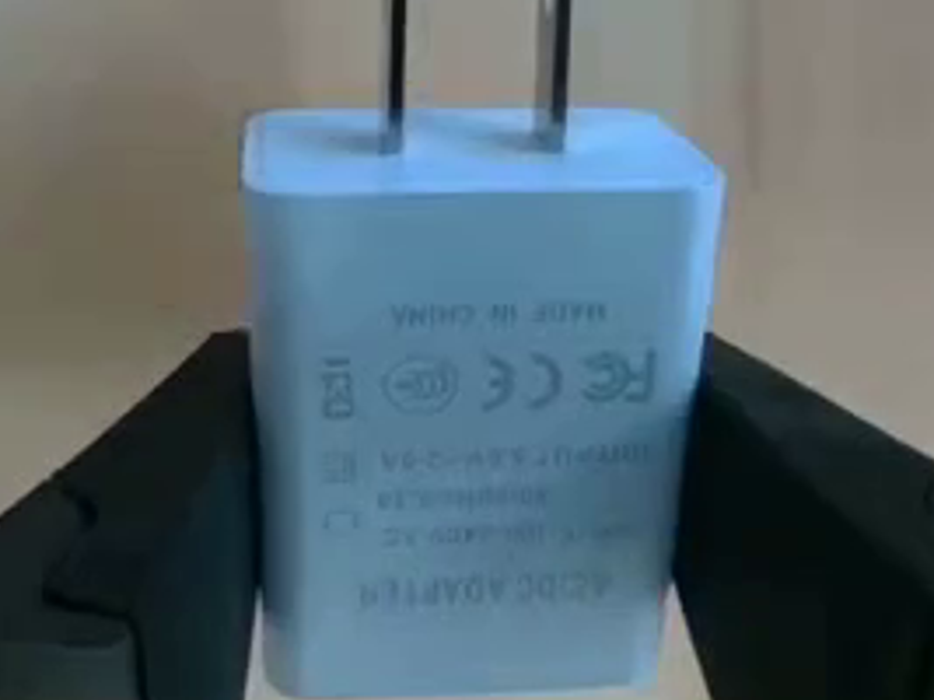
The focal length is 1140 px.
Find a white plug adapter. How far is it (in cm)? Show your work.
Location: (477, 383)
Edge pixels: (253, 327), (707, 317)
Apparent span = √((707 − 253)² + (327 − 317)²) = 454 px
Actual span ≈ 3.6 cm
Distance from the camera = focal length × actual span / apparent span = 1140 × 3.6 / 454 = 9.0 cm
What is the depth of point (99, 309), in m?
0.14
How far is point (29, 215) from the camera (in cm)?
13.5
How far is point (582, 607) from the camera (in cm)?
9.6
